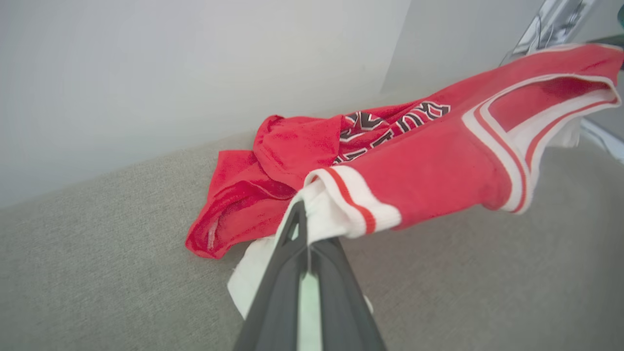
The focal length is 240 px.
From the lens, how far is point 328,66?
1.776 feet

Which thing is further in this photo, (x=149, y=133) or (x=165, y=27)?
(x=149, y=133)

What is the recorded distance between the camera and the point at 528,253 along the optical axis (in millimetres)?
246

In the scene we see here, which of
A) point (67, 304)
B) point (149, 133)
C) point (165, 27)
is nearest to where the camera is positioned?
point (67, 304)

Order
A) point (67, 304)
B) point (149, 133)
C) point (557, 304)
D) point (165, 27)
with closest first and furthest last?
point (67, 304) → point (557, 304) → point (165, 27) → point (149, 133)

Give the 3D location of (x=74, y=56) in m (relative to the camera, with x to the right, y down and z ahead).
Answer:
(-0.317, -0.174, 0.298)

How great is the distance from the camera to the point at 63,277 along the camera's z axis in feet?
0.609

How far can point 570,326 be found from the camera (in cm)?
20.8

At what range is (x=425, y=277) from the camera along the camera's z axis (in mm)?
215

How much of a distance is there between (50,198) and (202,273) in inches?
7.95

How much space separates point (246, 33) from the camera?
400 mm

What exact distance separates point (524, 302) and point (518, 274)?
0.089 feet

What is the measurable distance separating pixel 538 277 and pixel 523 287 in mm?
27

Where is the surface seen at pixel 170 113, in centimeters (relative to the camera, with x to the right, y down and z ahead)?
(-25.3, -13.1, 42.0)

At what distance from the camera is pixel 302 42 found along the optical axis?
46.7 centimetres

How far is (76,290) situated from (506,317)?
363mm

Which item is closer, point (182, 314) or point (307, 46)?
point (182, 314)

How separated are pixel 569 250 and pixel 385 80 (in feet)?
1.890

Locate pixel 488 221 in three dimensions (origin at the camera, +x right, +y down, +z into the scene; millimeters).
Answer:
(200, 39, 265)

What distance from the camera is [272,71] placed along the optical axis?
47.5 centimetres

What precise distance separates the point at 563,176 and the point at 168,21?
629 millimetres

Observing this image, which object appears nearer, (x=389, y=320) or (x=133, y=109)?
(x=389, y=320)

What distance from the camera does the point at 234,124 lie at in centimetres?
50.8
